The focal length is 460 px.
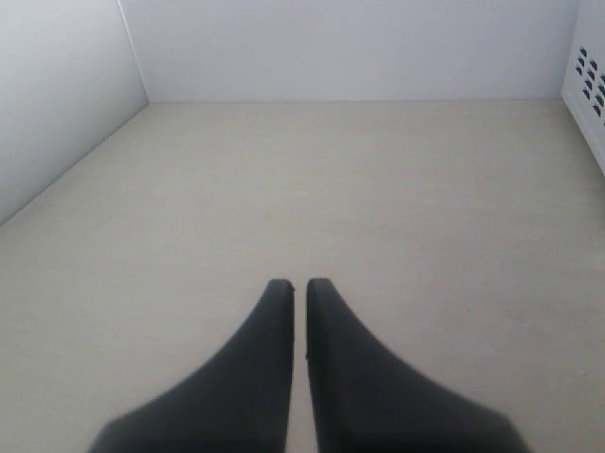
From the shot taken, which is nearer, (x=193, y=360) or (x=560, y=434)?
(x=560, y=434)

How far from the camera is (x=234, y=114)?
71.7cm

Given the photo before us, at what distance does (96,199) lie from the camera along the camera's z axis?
1.783ft

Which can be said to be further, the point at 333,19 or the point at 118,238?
the point at 333,19

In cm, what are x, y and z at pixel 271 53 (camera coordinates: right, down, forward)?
(-4.2, -22.5, 68.8)

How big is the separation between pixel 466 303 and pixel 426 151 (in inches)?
9.62

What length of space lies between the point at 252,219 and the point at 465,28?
37.7cm

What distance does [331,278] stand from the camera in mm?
386

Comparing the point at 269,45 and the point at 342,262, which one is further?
the point at 269,45

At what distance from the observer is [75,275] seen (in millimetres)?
429

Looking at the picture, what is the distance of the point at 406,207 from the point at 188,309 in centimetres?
22.8

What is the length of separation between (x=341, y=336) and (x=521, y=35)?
620 millimetres

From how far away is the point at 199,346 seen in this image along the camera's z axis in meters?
0.34

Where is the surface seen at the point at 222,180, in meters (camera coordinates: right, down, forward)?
(-0.092, -0.029, 0.547)

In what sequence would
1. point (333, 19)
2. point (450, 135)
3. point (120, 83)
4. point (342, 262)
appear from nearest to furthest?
1. point (342, 262)
2. point (450, 135)
3. point (333, 19)
4. point (120, 83)

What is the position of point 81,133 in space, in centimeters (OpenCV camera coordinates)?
(-30.5, -10.1, 65.5)

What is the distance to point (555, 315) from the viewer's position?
0.33 metres

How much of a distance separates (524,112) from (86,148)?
1.954 feet

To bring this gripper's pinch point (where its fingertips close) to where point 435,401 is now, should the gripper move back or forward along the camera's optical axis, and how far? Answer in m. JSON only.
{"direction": "back", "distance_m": 0.061}

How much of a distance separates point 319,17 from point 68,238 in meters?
0.42

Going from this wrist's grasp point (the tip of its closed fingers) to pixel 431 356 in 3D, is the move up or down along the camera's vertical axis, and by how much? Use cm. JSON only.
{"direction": "down", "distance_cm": 6.9}

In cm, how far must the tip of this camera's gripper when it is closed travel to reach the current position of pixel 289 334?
2.6

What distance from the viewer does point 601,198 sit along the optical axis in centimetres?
43.6

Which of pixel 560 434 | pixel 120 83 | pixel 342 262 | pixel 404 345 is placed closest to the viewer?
pixel 560 434

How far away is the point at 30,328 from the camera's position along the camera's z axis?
378 mm

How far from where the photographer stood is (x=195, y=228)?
0.47 meters

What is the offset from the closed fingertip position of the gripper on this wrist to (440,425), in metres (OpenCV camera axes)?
(0.014, -0.008, -0.068)
